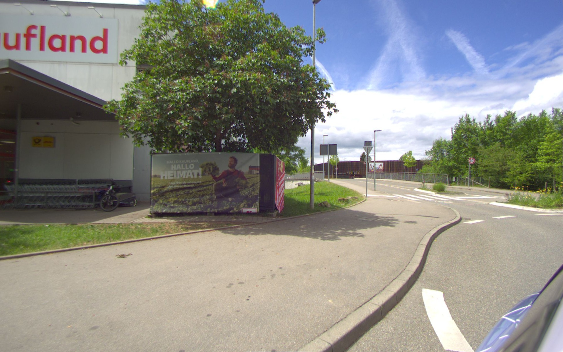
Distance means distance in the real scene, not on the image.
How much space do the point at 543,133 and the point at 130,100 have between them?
137ft

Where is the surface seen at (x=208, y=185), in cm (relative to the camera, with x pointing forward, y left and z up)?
(947, 226, -39)

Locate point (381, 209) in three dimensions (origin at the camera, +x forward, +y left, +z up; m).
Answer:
(12.12, -4.34, -1.46)

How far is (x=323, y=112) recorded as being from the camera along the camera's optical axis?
857 cm

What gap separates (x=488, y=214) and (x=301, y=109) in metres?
9.70

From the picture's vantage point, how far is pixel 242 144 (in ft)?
40.4

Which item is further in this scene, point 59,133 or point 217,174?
point 59,133

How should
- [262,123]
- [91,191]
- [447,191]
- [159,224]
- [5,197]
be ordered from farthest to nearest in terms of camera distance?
1. [447,191]
2. [5,197]
3. [91,191]
4. [262,123]
5. [159,224]

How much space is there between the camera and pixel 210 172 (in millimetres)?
9497

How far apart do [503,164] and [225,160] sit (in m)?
31.4

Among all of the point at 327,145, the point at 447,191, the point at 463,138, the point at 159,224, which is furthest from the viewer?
the point at 463,138

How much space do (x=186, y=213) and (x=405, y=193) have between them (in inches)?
745

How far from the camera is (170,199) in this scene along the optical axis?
9.40 m

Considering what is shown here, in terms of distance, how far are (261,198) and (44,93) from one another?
347 inches

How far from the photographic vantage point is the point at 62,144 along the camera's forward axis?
15.4m

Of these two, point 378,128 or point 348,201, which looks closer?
point 348,201

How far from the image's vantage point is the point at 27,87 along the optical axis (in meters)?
9.93

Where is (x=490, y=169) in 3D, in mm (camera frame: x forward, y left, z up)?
(31956, -23353, 326)

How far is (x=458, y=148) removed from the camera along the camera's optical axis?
3774cm

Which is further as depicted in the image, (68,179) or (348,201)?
(68,179)

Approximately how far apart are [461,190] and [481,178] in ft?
52.7

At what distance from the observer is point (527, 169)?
27217 mm

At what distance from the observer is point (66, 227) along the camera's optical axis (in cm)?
757
